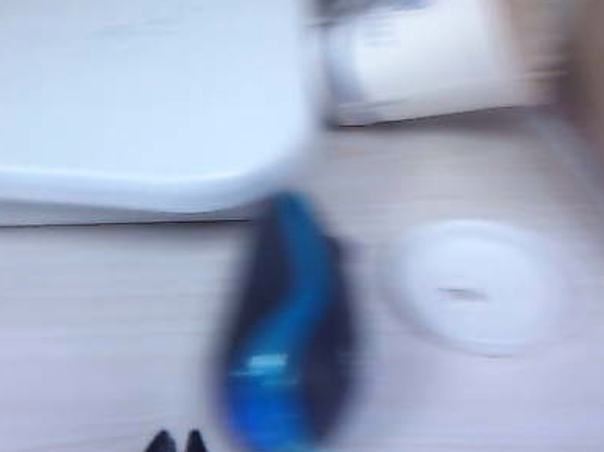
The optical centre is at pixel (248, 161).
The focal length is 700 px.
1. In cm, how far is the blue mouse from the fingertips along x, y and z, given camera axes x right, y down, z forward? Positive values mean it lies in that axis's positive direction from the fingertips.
(2.0, 1.2, 11.5)
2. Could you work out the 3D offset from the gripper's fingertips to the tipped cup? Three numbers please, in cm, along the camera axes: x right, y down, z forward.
(8.8, -9.0, 21.7)
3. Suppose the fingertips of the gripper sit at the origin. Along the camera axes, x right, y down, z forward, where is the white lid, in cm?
(10.0, 1.3, 18.8)
